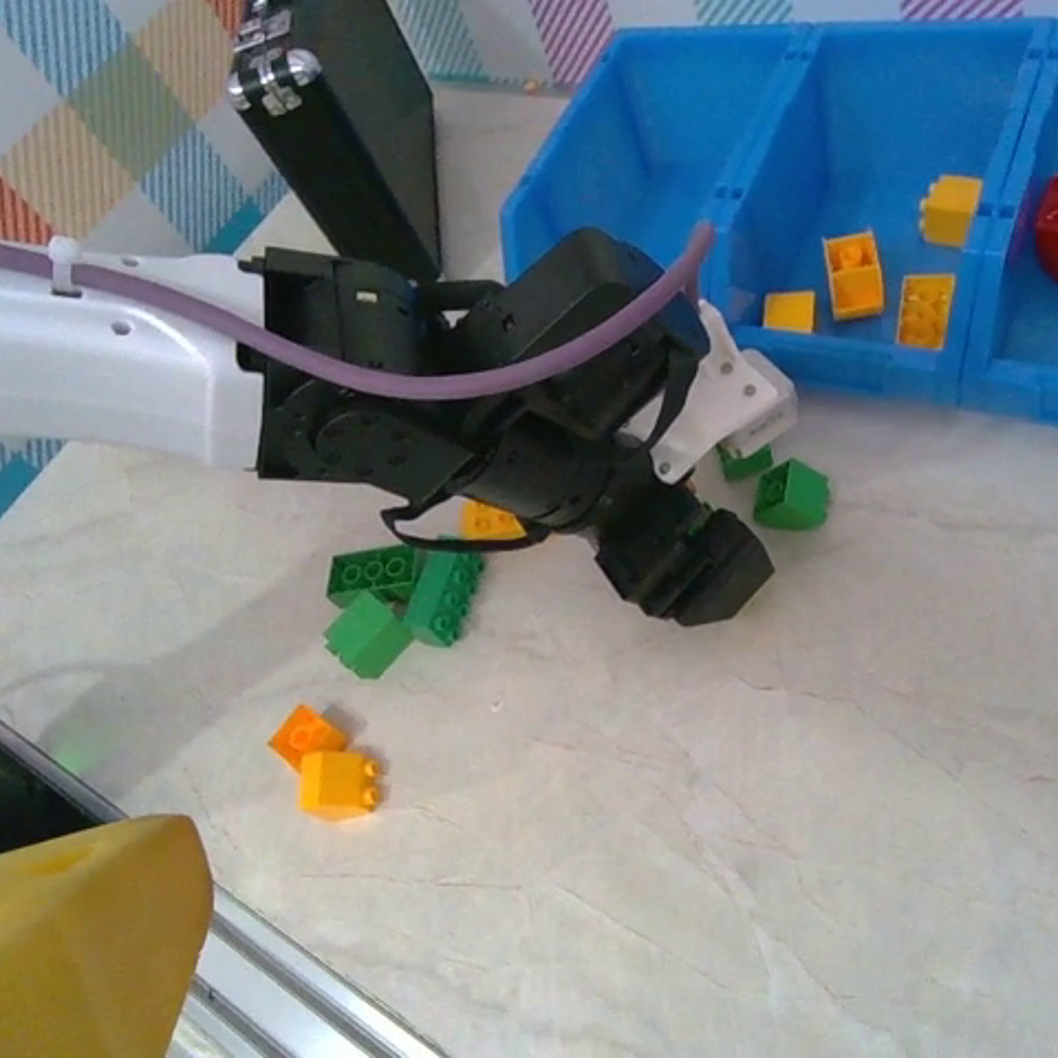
What would you say the width of the green brick at pixel (369, 638) is (millimeters)?
The green brick at pixel (369, 638): about 42 millimetres.

The green brick at pixel (369, 638) from the yellow brick at pixel (926, 296), distance (millimeters)?
Roughly 412 millimetres.

How far away does the green brick at pixel (369, 638) sit from the point where this was shot (millimeters)?
The green brick at pixel (369, 638) sits about 525 millimetres away.

